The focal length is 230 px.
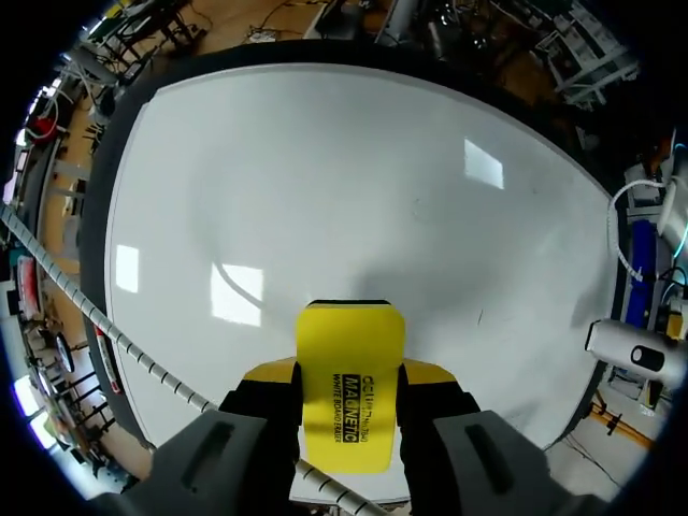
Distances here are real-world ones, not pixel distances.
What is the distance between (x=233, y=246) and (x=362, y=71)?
217mm

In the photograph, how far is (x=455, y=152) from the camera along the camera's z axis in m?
0.18

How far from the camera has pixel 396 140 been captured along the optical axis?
179 mm

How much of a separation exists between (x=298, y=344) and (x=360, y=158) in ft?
0.51

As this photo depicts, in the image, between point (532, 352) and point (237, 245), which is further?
point (532, 352)

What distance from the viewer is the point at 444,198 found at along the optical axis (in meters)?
0.18

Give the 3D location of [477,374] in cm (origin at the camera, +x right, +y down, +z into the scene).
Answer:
(13.8, 12.0, 19.4)

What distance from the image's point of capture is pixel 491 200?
0.611 feet

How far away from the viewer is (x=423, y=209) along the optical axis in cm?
18.3

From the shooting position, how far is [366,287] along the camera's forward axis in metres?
0.18

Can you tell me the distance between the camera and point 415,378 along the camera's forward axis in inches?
3.18

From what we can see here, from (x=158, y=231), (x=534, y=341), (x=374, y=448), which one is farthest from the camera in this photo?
(x=534, y=341)

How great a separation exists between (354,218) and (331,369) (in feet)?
0.40

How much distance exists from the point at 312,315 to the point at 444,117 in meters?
0.22

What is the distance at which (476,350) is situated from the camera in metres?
0.19

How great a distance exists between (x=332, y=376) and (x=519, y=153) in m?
0.29

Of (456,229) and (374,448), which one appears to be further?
(456,229)

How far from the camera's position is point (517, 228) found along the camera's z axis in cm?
18.9

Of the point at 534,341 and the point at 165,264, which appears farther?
the point at 534,341

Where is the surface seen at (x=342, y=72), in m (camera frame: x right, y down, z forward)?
(-0.008, -0.197, 0.173)

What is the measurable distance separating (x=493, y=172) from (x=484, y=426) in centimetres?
22.7

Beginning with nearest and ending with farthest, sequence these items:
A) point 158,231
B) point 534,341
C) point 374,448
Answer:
1. point 374,448
2. point 158,231
3. point 534,341

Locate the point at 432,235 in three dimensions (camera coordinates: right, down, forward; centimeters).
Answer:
(7.1, -2.3, 18.4)
